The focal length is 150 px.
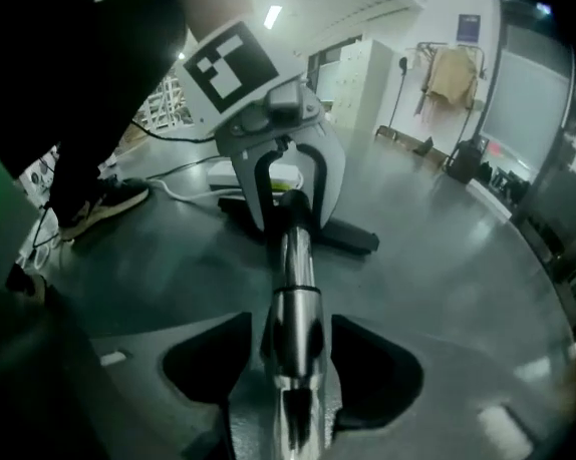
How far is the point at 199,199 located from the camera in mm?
308

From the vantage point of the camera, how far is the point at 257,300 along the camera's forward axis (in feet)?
0.58

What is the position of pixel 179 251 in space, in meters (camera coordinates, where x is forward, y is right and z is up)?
(0.213, -0.177, -0.033)

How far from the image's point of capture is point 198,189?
33.7cm

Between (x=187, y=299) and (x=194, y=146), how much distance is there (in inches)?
28.04

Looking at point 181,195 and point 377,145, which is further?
point 377,145

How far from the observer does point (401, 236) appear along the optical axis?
283 mm

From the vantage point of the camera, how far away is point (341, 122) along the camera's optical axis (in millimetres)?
2511

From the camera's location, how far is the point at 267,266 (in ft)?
0.70

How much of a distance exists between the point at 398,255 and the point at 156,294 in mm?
406

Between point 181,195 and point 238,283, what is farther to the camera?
point 181,195

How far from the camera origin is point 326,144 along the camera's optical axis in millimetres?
149

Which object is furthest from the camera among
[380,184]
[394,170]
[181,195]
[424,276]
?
[394,170]

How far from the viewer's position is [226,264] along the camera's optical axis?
20.8 centimetres

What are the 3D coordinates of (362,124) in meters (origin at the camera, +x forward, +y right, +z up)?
(2.220, 1.309, 1.874)

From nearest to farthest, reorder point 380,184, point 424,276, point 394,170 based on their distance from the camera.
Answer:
point 424,276 → point 380,184 → point 394,170

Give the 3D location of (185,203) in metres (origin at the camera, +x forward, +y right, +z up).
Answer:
(0.294, -0.226, 0.060)

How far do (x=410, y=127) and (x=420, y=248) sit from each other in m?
2.48

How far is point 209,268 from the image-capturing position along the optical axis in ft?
0.66

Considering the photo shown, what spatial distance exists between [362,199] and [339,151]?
10.05 inches

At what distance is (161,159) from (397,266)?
84.9 cm

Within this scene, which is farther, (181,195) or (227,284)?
(181,195)

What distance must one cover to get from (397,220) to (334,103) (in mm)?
3463
